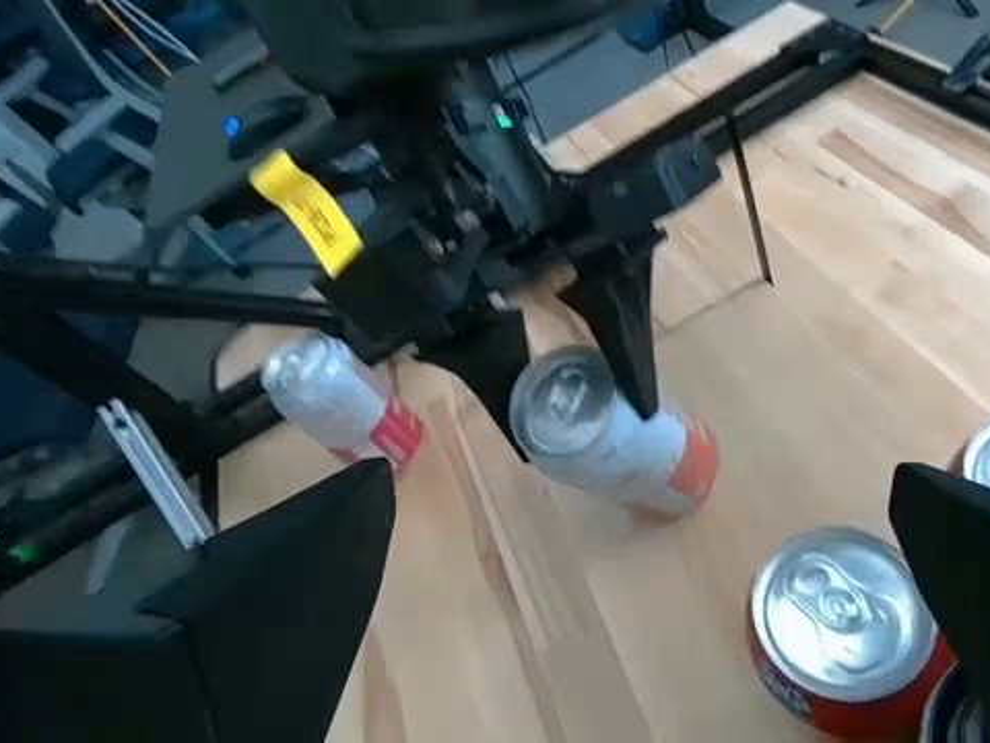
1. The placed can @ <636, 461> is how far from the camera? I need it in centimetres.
29.9 centimetres
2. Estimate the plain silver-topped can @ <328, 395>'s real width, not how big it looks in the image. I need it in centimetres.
6.1 centimetres
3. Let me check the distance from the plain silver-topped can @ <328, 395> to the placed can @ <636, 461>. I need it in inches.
10.5 inches
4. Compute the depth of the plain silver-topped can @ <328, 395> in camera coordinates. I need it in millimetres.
467 millimetres
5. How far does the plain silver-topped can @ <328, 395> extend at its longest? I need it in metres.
0.128 metres
